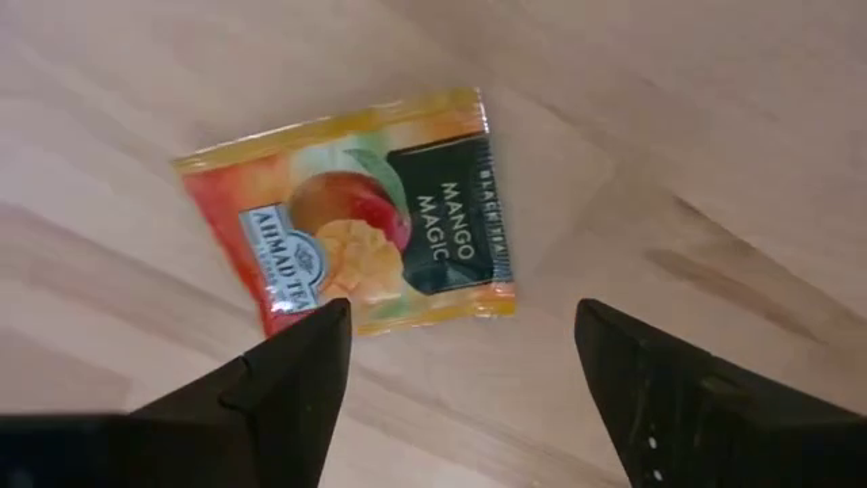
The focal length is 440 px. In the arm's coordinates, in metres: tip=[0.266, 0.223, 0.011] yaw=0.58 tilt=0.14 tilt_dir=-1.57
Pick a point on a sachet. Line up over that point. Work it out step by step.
Sachet: pixel (355, 213)
Spot straight below the gripper: (474, 288)
Error right in the image ≈ -0.031 m
Error up in the image ≈ 0.022 m
Image right, in the arm's axes = (cos(yaw), sin(yaw)) = (cos(0.58), sin(0.58)) = (0.836, 0.548)
Image up, in the arm's axes = (-sin(yaw), cos(yaw)) = (-0.548, 0.836)
Move = error right × image right + error up × image up = -0.031 × (0.836, 0.548) + 0.022 × (-0.548, 0.836) = (-0.038, 0.001) m
Goal = tip + move = (0.266, 0.223) + (-0.038, 0.001) = (0.228, 0.224) m
Distance to move = √((-0.038)² + 0.001²) = 0.038 m
Lined up to begin with (within 0.02 m)? 0.038 ≥ 0.02, so no
